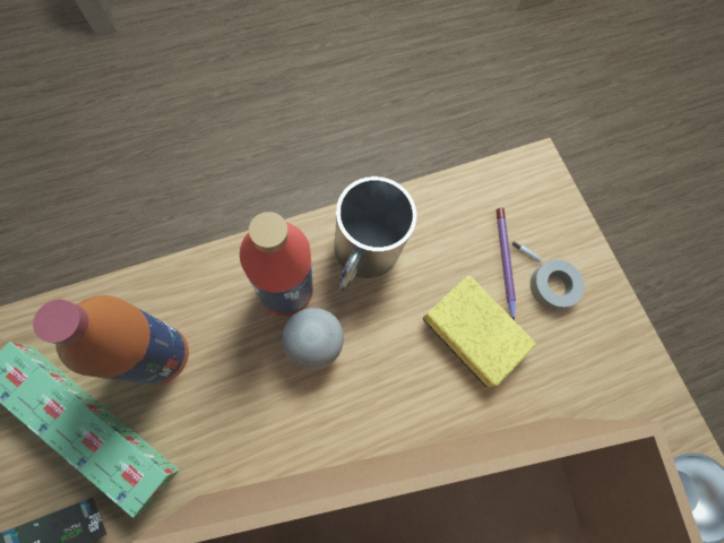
Tell me the distance between the camera and point <100, 360>. Give it in cm. Roughly is fine. Say it as you would aloud. thirty-five centimetres
I'm trying to figure out if the mug at <372, 225> or the bottle at <277, 264> is closer to the camera. Which? the bottle
Work out how far the pen at <506, 260> is from the camera's viewpoint. Give it in cm. Roughly is fine. Say it as you would aloud. fifty-six centimetres
Which is the closer of the two, point <338, 209> or point <86, 206>? point <338, 209>
Tell me how far into the scene point <542, 501> sits, measured from the camera. Give it in cm. Roughly is fine. Say it as you would aloud. forty-nine centimetres
